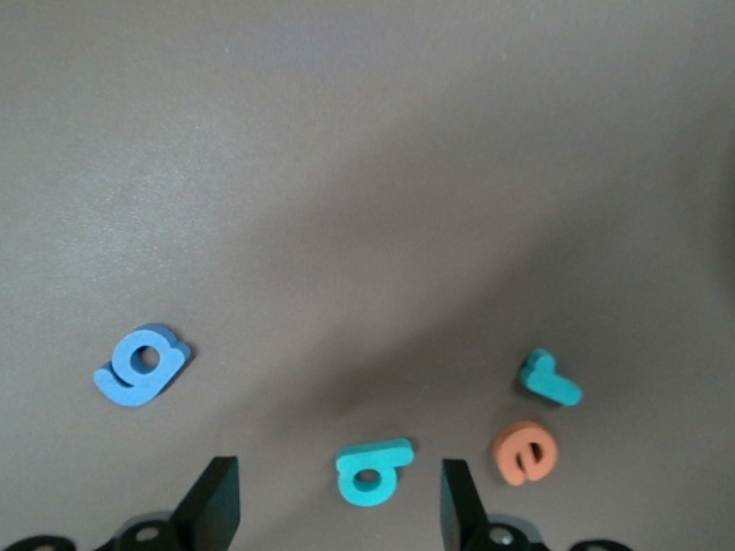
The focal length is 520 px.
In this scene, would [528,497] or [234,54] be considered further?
[528,497]

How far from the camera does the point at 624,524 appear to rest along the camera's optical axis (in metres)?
0.233

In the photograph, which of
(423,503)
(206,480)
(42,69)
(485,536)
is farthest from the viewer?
(423,503)

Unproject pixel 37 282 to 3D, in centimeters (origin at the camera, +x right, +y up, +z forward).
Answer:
(-12.8, -0.3, 20.3)

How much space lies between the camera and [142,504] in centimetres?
21.8

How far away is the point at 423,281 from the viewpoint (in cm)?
21.2

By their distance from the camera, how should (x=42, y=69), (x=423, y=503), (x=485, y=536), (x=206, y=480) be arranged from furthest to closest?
(x=423, y=503)
(x=42, y=69)
(x=206, y=480)
(x=485, y=536)

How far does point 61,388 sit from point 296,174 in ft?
0.418

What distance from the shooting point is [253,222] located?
0.673ft

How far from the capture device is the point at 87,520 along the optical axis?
0.217 meters

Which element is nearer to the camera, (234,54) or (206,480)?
(206,480)

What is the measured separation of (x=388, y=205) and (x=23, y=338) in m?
0.153

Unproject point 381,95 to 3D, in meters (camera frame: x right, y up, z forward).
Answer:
(0.006, 0.069, 0.202)

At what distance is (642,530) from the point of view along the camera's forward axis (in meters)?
0.234

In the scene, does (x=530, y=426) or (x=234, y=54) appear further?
(x=530, y=426)

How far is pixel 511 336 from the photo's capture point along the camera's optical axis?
8.57 inches

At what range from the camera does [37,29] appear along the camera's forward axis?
19.2 centimetres

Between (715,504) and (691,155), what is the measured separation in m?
0.160

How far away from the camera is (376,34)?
0.199 m

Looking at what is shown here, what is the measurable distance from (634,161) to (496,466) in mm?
141

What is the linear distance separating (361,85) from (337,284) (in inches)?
3.03

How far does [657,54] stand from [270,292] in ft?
0.589

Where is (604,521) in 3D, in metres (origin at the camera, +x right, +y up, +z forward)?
(0.109, -0.113, 0.232)
